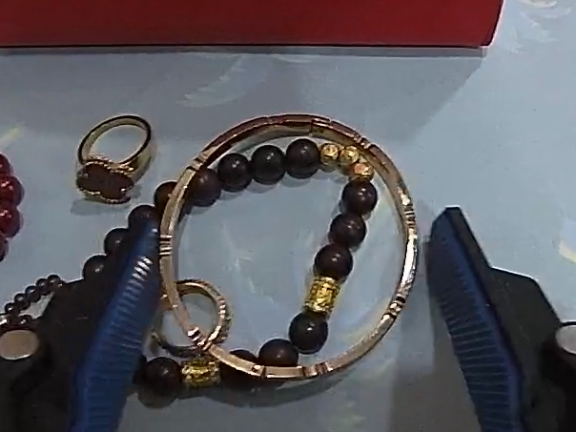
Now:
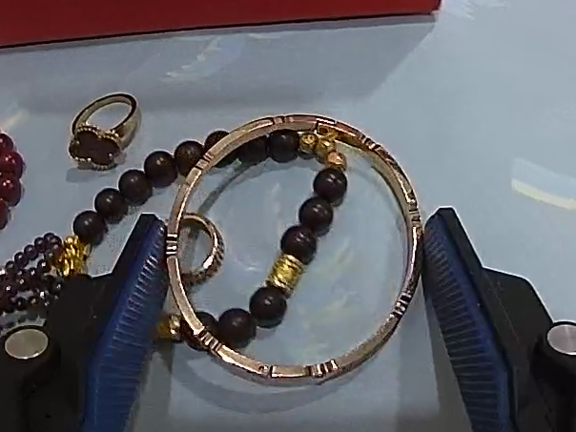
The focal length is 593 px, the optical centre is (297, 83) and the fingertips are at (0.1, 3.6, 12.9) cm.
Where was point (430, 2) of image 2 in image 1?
[480, 36]
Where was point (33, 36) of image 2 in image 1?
[33, 39]
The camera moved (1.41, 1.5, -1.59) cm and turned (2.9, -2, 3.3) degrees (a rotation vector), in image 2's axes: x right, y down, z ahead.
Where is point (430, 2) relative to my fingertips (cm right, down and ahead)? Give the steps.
Match in image 1: (480, 36)
Lens distortion: small
Without the rotation = (480, 36) rotated by (-2.9, 2, -3.3) degrees = (500, 55)
Shift in x = 500 - 430 = 70 px
Pixels from centre = 500 - 297 = 203 px
Depth = (focal length * move right - pixels from centre * move ahead) / shift = (593 * 1.41 - 203 * (-1.59)) / 70 = (836.13 - (-322.77)) / 70 = 1158.9 / 70 = 16.6 cm
Right of the camera = (x - centre x) * depth / focal length = (430 - 297) * 16.6 / 593 = 3.7 cm
Down from the camera = (y - centre y) * depth / focal length = (2 - 83) * 16.6 / 593 = -2.3 cm
From the fingertips = (right, down, depth) - fingertips = (3.7, -2.3, 16.6) - (0.1, 3.6, 12.9) = (3.6, -5.9, 3.7) cm
If I closed now, would that point be between the fingertips? no
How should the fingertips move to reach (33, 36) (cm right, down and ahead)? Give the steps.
Match in image 1: (33, 39)
Lens distortion: significant, but it mostly cancels in the depth
Without the rotation = (33, 39) rotated by (-2.9, 2, -3.3) degrees = (57, 84)
Shift in y = 84 - 36 = 48 px
Pixels from centre = 84 - 83 = 1 px
Depth = (focal length * move down - pixels from centre * move ahead) / shift = (593 * 1.5 - 1 * (-1.59)) / 48 = (889.5 - (-1.59)) / 48 = 891.09 / 48 = 18.6 cm
Right of the camera ≈ -8.9 cm
Down from the camera ≈ -1.6 cm
From the fingertips = (right, down, depth) - fingertips = (-8.9, -1.6, 18.6) - (0.1, 3.6, 12.9) = (-9.0, -5.2, 5.7) cm
If I closed now, would that point be between the fingertips? no
